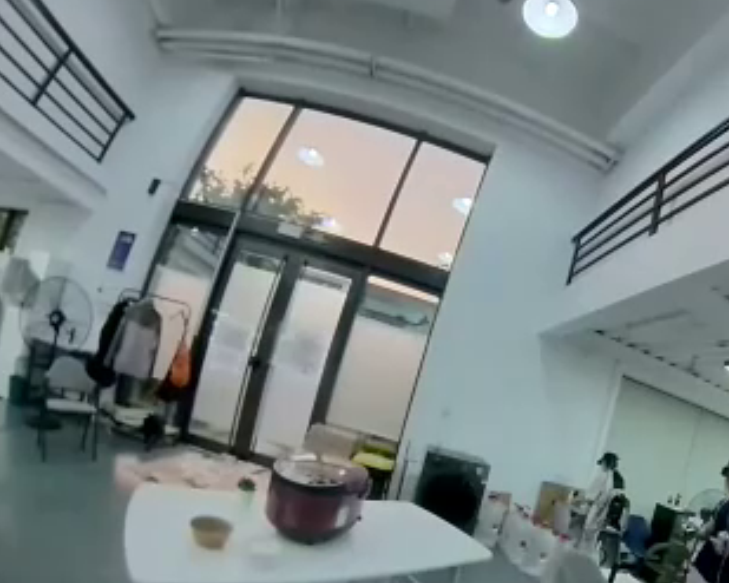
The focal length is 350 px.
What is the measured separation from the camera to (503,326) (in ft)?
12.74

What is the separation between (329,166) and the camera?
5.05 m

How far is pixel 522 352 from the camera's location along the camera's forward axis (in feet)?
12.36

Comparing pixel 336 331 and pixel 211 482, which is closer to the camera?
pixel 211 482

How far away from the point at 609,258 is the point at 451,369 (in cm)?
203.0

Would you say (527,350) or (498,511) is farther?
(527,350)

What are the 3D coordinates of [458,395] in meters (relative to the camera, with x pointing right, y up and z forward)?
(0.993, -1.111, 3.717)

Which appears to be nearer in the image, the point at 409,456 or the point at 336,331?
the point at 409,456

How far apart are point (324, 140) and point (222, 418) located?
372.9 centimetres

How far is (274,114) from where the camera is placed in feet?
17.68

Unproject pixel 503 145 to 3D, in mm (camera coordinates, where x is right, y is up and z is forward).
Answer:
(1658, 2007, 4573)

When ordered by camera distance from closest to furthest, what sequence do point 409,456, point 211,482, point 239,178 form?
1. point 211,482
2. point 409,456
3. point 239,178

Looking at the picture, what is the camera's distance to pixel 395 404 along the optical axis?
4.07 metres

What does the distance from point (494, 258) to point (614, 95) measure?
2964mm

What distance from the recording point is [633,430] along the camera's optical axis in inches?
132.15

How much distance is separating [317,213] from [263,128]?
5.348ft

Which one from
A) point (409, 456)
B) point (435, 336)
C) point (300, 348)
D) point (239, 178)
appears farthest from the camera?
point (239, 178)

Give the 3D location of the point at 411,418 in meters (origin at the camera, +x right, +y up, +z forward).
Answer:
(0.458, -1.352, 3.707)

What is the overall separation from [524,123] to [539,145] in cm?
40.1

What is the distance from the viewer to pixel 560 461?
3.34 metres

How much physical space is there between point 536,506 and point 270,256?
4427 millimetres

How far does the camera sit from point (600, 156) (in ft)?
13.67

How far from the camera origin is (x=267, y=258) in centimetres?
474.6
